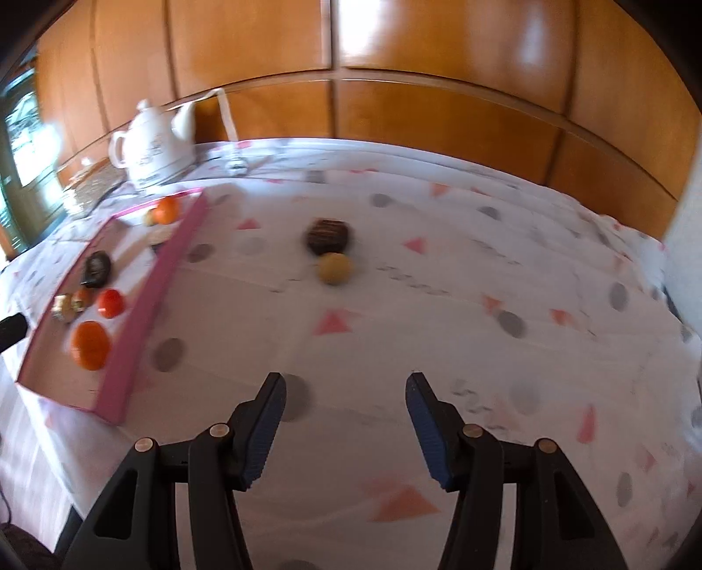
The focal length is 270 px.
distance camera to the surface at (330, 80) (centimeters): 33.4
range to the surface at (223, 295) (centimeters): 21.4
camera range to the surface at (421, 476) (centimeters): 12.7
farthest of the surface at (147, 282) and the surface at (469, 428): surface at (147, 282)
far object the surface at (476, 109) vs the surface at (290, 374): surface at (476, 109)
